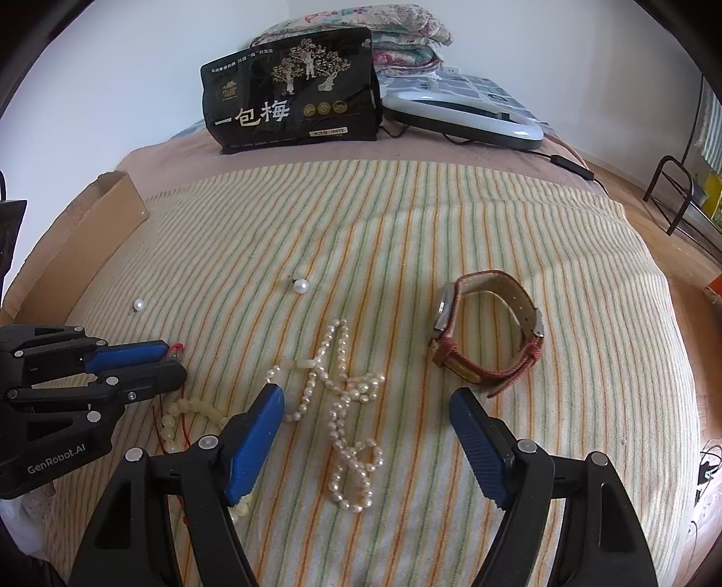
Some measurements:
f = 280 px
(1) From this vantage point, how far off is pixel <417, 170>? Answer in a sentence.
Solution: The distance between the camera and pixel <417, 170> comes out to 8.9 inches.
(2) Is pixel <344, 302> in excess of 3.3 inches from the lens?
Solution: Yep
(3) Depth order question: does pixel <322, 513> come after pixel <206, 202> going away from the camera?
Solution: Nope
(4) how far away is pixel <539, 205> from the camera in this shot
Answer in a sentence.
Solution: The z-distance from the camera to pixel <539, 205> is 7.4 inches.
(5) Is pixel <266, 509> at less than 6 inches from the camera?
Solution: Yep
